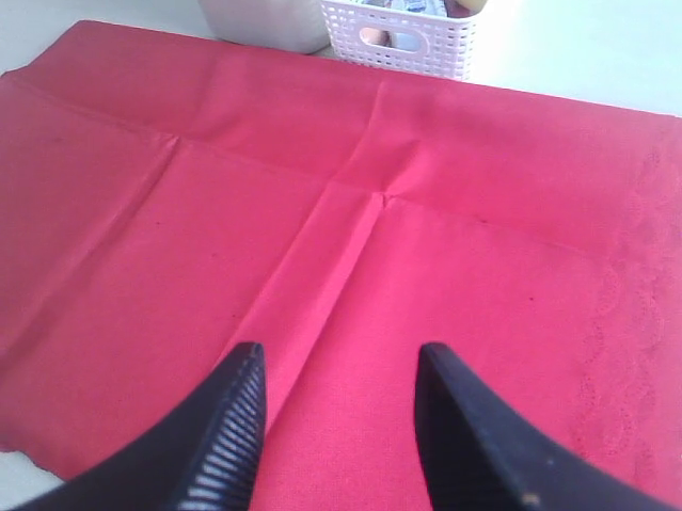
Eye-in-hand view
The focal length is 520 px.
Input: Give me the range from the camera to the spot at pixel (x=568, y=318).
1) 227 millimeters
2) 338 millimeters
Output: 2) 338 millimeters
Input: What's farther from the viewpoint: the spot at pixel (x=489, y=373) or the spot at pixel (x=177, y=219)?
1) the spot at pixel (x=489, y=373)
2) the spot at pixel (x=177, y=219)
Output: 2) the spot at pixel (x=177, y=219)
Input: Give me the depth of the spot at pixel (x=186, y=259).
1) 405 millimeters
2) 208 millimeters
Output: 1) 405 millimeters
